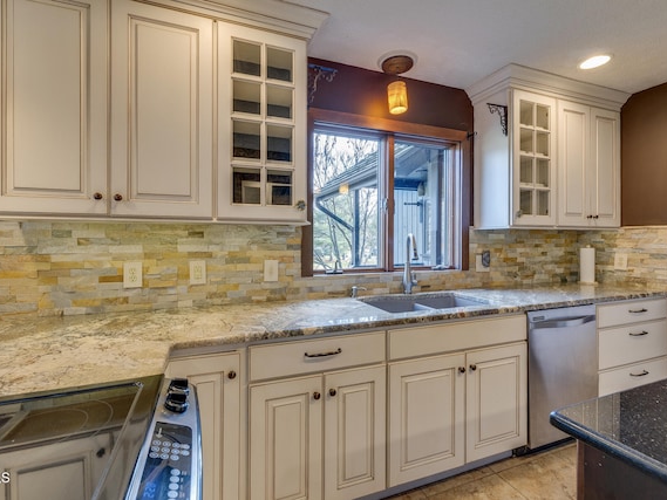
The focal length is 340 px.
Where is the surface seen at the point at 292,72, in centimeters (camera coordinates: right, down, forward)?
(-20, -87, 168)

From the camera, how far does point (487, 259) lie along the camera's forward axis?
102 inches

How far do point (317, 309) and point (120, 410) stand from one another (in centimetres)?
105

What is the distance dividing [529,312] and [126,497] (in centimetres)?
195

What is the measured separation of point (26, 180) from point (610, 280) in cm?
376

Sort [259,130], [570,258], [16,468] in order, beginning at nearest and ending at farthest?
[16,468] < [259,130] < [570,258]

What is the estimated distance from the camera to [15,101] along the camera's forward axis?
48.7 inches

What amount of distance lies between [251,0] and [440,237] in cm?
188

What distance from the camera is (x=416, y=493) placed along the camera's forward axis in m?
1.70

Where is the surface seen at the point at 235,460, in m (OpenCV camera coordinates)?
(-0.38, 0.81, 1.32)

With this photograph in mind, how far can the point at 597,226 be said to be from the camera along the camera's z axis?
8.60 ft

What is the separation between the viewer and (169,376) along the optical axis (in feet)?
3.86

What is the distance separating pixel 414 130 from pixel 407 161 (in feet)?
0.71

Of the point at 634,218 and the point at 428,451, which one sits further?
the point at 634,218

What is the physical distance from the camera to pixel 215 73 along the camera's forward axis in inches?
59.6

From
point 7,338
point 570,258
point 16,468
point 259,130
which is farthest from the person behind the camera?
point 570,258

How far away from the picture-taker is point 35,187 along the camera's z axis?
4.13 ft

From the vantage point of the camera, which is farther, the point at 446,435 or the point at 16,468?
the point at 446,435

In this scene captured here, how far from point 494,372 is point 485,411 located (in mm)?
202

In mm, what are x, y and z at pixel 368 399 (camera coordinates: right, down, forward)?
(153, 659, 1520)

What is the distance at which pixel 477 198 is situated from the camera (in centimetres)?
254

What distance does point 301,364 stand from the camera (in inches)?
55.0

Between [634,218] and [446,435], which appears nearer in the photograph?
[446,435]
